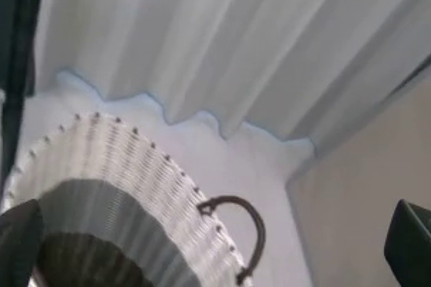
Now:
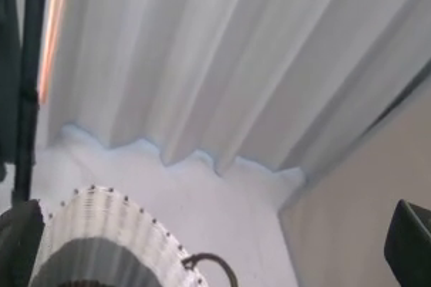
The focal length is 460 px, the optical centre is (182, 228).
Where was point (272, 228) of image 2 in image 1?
[278, 199]
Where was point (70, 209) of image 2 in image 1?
[68, 139]
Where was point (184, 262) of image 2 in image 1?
[200, 207]
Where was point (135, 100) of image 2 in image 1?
[141, 45]
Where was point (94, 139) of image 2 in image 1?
[92, 89]
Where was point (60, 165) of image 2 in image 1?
[53, 112]
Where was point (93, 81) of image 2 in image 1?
[95, 19]
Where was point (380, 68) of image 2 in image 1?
[408, 28]
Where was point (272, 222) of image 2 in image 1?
[278, 193]
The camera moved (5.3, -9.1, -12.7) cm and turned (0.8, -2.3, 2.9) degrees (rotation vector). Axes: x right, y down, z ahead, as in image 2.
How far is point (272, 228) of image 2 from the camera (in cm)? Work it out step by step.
In image 1: (278, 199)
Lens distortion: small
Corrected for the turn = (278, 199) rotated by (-0.8, 2.3, -2.9) degrees = (296, 200)
Shift in y = 200 − 228 = -28 px
Pixels from centre = 200 − 228 = -28 px
Depth = (focal length × move down − pixels from centre × move ahead) / shift = (460 × (-9.1) − (-28) × (-12.7)) / (-28) = (-4186 − 355.6) / (-28) = -4541.6 / (-28) = 162.2 cm
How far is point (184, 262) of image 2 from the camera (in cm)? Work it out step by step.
In image 1: (200, 207)
Lens distortion: small
Corrected for the turn = (200, 207) rotated by (-0.8, 2.3, -2.9) degrees = (218, 212)
Shift in y = 212 − 262 = -50 px
Pixels from centre = 212 − 228 = -16 px
Depth = (focal length × move down − pixels from centre × move ahead) / shift = (460 × (-9.1) − (-16) × (-12.7)) / (-50) = (-4186 − 203.2) / (-50) = -4389.2 / (-50) = 87.8 cm
